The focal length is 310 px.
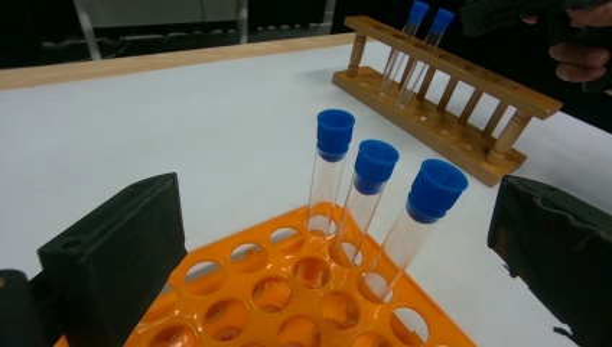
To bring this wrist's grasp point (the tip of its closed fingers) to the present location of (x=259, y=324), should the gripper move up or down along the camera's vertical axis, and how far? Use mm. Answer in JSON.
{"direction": "down", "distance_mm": 56}

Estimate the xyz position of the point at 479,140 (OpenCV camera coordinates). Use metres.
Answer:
(0.190, -0.036, 0.340)

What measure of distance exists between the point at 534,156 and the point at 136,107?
1.460 feet

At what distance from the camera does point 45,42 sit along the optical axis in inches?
67.08

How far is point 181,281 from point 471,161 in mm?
286

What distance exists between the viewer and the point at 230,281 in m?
0.144

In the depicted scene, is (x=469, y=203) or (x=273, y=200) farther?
(x=469, y=203)

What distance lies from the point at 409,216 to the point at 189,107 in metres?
0.289

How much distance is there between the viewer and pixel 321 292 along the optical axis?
0.146 m

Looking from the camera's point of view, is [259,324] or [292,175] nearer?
[259,324]

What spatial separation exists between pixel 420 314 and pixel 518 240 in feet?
0.277

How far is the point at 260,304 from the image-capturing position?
0.157 m

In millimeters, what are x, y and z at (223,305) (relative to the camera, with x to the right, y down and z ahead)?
(-37, 58, 138)

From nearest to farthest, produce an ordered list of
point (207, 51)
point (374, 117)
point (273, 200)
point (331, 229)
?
point (331, 229) → point (273, 200) → point (374, 117) → point (207, 51)

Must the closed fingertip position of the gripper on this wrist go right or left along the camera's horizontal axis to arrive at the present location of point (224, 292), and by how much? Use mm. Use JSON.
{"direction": "left", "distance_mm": 46}

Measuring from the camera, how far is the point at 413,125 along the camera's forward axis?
1.154ft

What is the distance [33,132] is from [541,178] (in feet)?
1.624

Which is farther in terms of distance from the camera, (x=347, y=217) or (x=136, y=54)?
(x=136, y=54)

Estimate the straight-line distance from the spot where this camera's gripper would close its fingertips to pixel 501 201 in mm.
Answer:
53

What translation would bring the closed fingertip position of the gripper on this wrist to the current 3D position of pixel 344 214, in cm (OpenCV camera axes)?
(0.8, 1.1, 3.4)

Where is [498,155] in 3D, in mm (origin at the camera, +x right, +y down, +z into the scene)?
(186, -18, 301)

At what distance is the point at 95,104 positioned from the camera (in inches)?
12.52

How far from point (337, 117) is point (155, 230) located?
89 mm

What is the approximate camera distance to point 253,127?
326mm

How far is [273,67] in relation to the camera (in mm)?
444

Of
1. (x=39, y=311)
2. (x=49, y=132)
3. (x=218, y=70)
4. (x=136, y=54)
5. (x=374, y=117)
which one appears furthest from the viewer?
(x=136, y=54)

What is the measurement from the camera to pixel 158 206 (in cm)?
7.4
